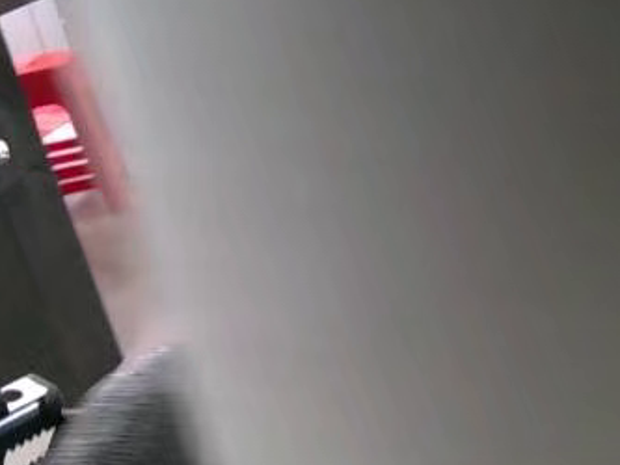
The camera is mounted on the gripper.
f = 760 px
1. Of pixel column 114, row 430 and pixel column 525, row 309, which is a longer way from the camera? Use a full sentence.
Of pixel column 114, row 430 and pixel column 525, row 309, the one with the larger depth is pixel column 114, row 430.
2. What is the depth value of pixel column 107, row 404? Use a full sentence.
The photo places pixel column 107, row 404 at a depth of 7.1 centimetres.
3. From the camera's point of view, is pixel column 114, row 447 or pixel column 213, row 123 farther away? Use a full sentence.
Ranking pixel column 213, row 123 and pixel column 114, row 447 by depth, the farther comes out as pixel column 114, row 447.
4. Find the distance between pixel column 613, row 39 and the camera. Use a full sentence.
Along the camera's viewing axis, pixel column 613, row 39 is 4.0 centimetres out.
5. At what distance from the camera does pixel column 380, row 231 appear? Use a full sentence.
The z-distance from the camera to pixel column 380, row 231 is 4.5 centimetres.
6. I need the actual distance from pixel column 380, row 231 to pixel column 213, row 123, not the on-screen one. Use a full sentence.
The segment joining pixel column 380, row 231 and pixel column 213, row 123 has a length of 1.2 centimetres.
